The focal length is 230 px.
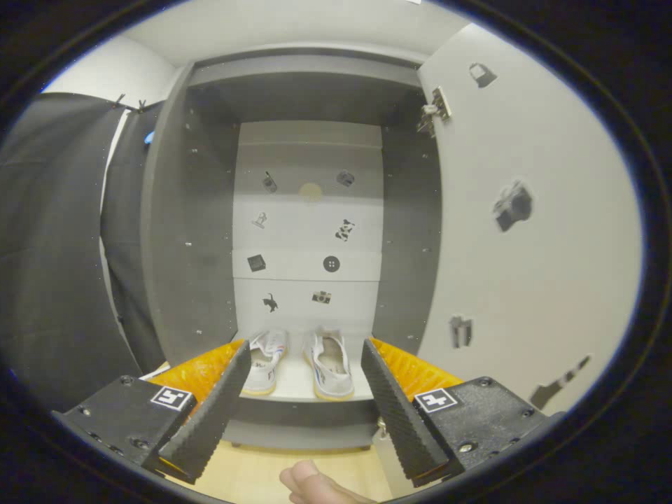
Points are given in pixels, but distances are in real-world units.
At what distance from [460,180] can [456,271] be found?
112 millimetres

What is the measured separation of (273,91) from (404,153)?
0.27 m

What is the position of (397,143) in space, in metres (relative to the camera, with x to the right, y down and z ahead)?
(0.129, -0.247, 0.399)

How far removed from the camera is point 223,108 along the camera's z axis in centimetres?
33.3

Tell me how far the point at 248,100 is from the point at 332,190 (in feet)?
0.97

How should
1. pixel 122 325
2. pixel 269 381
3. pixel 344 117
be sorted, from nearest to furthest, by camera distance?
pixel 269 381 → pixel 344 117 → pixel 122 325

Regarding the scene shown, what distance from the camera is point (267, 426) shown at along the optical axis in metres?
0.35

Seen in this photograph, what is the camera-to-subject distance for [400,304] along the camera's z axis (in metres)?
0.38

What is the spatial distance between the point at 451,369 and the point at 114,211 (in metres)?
1.14

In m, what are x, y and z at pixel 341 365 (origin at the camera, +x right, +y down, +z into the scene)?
(0.015, 0.216, 0.339)

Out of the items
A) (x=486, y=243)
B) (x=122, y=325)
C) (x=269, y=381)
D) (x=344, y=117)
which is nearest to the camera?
(x=486, y=243)

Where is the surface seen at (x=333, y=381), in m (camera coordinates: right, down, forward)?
(0.003, 0.221, 0.293)

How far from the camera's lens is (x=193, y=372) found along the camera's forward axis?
8.7 centimetres

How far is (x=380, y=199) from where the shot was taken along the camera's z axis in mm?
514

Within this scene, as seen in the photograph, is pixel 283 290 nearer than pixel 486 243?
No

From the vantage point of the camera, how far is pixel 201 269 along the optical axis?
0.33m

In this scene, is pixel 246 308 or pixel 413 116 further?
pixel 246 308

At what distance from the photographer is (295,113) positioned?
42.7cm

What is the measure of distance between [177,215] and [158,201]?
0.05m

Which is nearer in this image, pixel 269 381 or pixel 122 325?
pixel 269 381

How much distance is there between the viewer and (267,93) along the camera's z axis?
31.3cm

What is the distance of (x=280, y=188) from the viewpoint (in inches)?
19.19

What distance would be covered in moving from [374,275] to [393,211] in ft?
0.57
